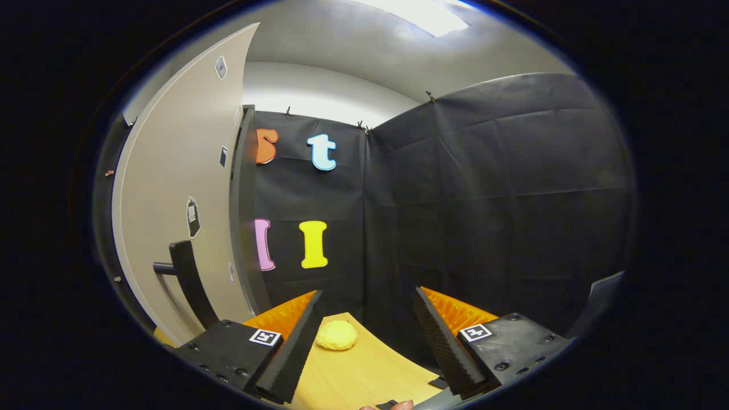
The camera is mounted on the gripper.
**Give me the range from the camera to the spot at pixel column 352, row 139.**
Its depth is about 106.3 cm.

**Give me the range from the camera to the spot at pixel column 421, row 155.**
Its depth is about 74.0 cm.

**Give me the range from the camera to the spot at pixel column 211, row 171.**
Its depth is about 19.5 cm.

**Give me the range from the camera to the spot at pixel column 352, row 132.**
Its depth is about 106.9 cm.

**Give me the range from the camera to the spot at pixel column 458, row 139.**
Its depth is about 58.7 cm.

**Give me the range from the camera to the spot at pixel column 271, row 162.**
Its depth is about 78.4 cm.

